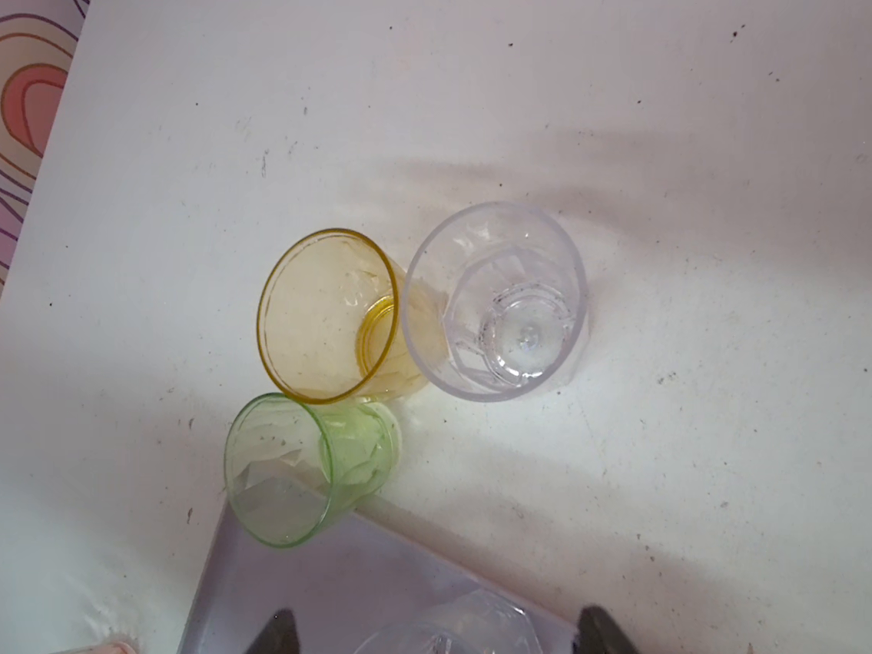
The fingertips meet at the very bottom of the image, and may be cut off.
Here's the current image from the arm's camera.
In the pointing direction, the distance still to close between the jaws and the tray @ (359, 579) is 0.163 meters.
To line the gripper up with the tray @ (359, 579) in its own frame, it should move 0.049 meters to the left and 0.178 meters down.
